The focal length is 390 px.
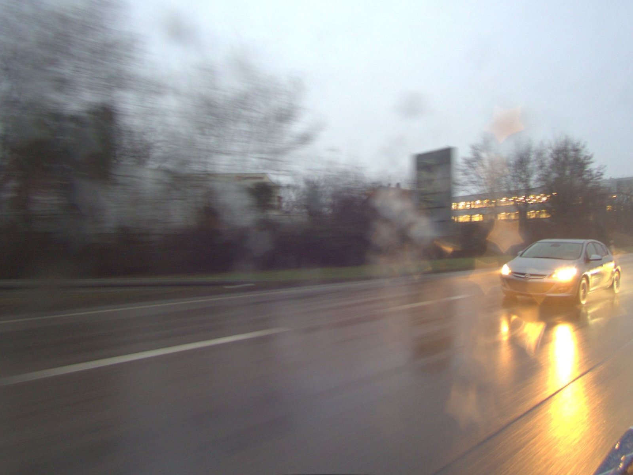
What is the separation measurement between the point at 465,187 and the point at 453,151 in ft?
78.3

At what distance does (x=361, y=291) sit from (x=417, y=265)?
9.36 meters

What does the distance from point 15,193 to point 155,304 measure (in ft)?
24.3

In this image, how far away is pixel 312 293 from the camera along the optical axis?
9947mm

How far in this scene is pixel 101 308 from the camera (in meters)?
7.96

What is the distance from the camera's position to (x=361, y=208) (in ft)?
66.6

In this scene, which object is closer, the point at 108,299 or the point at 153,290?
the point at 108,299

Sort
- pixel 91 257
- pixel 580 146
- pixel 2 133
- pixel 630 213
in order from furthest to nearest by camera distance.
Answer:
1. pixel 630 213
2. pixel 580 146
3. pixel 2 133
4. pixel 91 257

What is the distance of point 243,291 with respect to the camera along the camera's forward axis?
10.2m

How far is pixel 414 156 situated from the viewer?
822 inches

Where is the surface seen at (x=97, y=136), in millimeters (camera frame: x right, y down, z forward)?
(-7285, -3244, 13261)

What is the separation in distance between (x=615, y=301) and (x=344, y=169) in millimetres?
14099

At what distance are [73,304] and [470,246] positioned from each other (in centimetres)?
2542

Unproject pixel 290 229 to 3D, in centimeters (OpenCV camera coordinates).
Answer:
(-111, -33, 1693)

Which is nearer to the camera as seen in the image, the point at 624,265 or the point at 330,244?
the point at 624,265

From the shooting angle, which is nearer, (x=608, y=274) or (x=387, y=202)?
(x=608, y=274)

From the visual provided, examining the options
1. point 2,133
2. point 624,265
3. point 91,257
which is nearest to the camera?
point 624,265

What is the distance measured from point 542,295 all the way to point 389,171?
1903 cm

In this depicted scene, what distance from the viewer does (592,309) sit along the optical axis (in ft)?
26.2

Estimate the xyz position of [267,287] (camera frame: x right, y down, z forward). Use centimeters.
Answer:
(-134, 131, 1082)

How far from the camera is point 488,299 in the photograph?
29.8 ft

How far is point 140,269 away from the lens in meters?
13.2

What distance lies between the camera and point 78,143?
14894 mm
